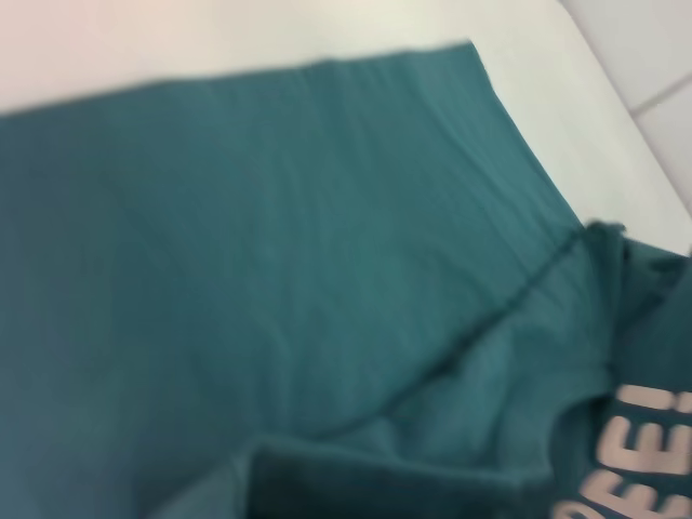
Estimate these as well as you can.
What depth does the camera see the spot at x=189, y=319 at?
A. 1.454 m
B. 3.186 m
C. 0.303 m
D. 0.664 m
C
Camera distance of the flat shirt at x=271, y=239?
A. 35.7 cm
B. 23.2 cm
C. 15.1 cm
A
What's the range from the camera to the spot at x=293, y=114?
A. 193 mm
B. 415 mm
B
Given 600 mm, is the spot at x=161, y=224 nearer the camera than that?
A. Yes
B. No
A
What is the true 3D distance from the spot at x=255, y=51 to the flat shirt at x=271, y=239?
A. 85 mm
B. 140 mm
B
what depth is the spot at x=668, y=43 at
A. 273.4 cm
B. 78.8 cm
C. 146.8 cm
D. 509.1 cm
B
